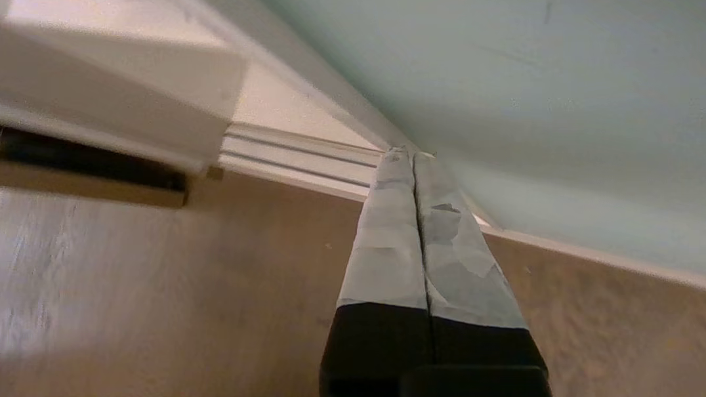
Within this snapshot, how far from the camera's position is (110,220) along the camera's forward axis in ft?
3.809

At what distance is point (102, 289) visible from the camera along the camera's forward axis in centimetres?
114.6

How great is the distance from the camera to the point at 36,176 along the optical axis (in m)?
0.742

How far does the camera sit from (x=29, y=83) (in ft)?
1.909

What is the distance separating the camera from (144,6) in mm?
426

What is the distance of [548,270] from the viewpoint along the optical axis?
2.521 feet

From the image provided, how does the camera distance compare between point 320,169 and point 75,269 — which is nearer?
point 320,169

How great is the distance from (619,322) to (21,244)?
1.542 meters

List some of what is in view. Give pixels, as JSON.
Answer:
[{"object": "door", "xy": [544, 50]}]

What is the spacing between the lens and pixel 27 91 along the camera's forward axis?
58.4 cm

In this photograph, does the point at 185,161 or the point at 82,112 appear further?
the point at 185,161

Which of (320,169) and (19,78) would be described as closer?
(19,78)

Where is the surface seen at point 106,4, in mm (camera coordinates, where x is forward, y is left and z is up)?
(448, 258, 204)

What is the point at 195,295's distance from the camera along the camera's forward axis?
3.386 feet

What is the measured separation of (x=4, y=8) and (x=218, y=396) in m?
0.821

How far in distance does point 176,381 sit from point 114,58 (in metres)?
0.742

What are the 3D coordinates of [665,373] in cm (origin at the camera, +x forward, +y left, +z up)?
(70.4, -54.4, -30.5)

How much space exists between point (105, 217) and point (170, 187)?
0.870 ft
